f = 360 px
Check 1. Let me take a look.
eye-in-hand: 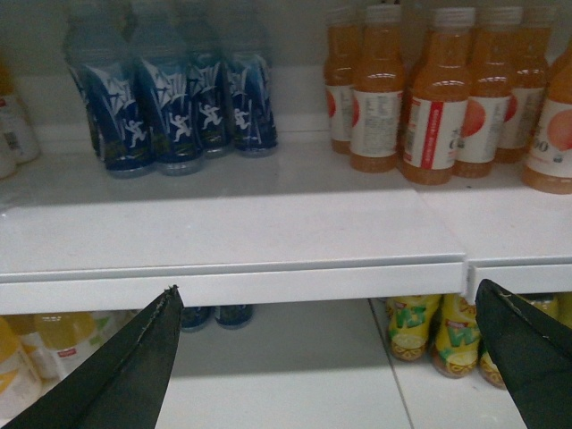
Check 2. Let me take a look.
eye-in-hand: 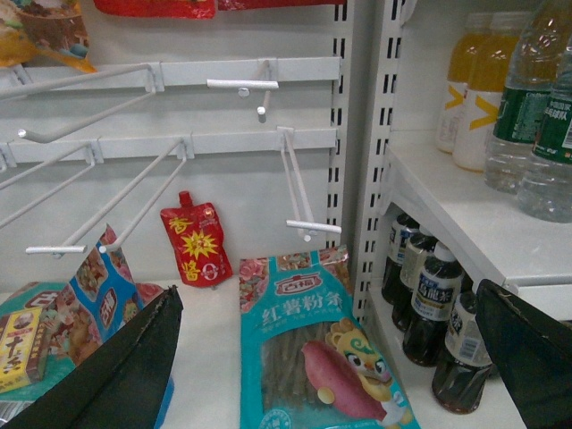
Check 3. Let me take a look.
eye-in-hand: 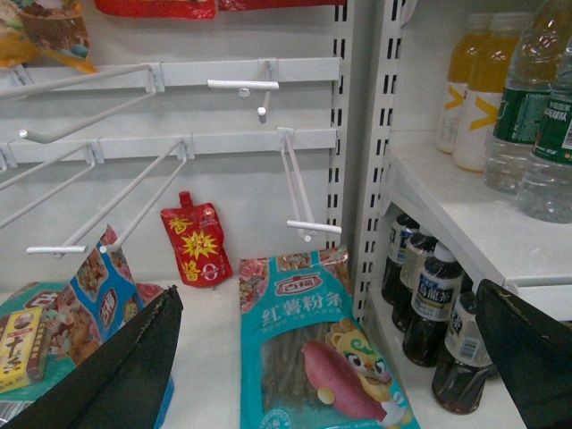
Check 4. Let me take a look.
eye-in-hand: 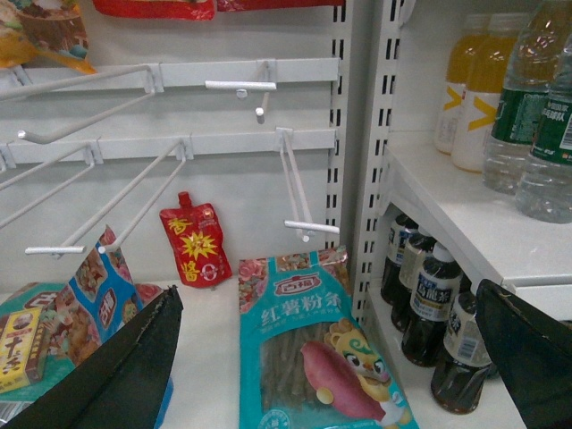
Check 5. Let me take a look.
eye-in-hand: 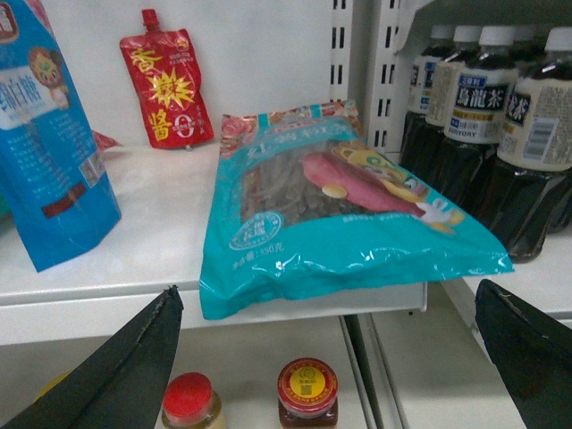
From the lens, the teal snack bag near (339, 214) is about twenty-six centimetres away.
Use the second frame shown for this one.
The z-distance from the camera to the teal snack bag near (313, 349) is forty-six centimetres.
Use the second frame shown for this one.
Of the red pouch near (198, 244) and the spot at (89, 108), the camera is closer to the spot at (89, 108).
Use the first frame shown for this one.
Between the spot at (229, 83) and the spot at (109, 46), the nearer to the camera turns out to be the spot at (109, 46).
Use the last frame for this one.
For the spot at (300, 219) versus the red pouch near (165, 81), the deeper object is the red pouch near (165, 81).
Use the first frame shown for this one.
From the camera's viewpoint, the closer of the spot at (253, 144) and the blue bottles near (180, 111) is the blue bottles near (180, 111).
